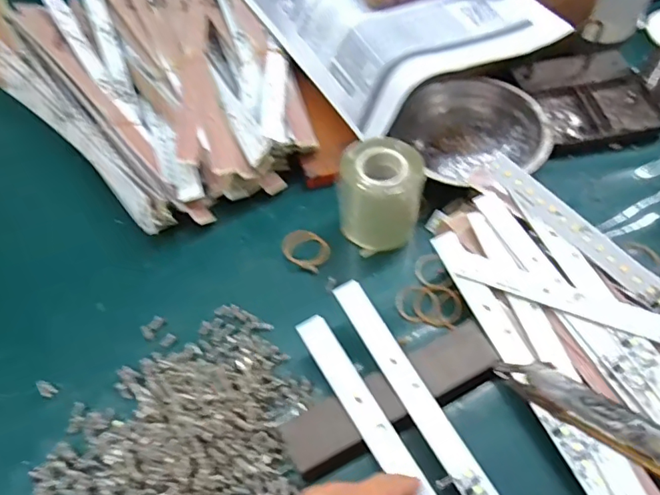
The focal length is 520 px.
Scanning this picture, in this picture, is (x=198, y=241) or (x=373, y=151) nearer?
(x=373, y=151)

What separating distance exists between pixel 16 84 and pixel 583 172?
0.529 meters

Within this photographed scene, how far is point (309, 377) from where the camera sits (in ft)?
1.127

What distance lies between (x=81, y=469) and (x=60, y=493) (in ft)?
0.052

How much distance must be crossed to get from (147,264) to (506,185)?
0.917 feet

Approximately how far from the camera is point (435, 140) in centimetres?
46.9

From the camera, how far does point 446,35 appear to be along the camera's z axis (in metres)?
0.409

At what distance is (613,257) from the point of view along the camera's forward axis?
13.62 inches

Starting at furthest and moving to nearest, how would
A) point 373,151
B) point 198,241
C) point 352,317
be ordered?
point 198,241 > point 373,151 > point 352,317

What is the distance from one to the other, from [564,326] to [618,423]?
140 mm

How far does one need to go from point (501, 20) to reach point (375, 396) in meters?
0.316

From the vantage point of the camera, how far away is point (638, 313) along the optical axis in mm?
334

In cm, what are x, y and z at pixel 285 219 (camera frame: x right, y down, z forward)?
(-3.6, -2.3, 42.6)

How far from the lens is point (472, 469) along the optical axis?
29.7cm

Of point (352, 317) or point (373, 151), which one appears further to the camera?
point (373, 151)

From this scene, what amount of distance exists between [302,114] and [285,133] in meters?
0.045

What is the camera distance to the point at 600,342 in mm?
329

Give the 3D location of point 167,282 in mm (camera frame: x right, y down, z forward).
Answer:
(-125, 27, 396)

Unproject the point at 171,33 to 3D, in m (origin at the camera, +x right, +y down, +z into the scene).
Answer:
(-0.150, -0.202, 0.489)

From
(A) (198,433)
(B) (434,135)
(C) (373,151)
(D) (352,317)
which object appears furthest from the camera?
(B) (434,135)

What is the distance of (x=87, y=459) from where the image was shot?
315 millimetres

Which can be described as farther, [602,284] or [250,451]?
[602,284]

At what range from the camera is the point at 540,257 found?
359mm
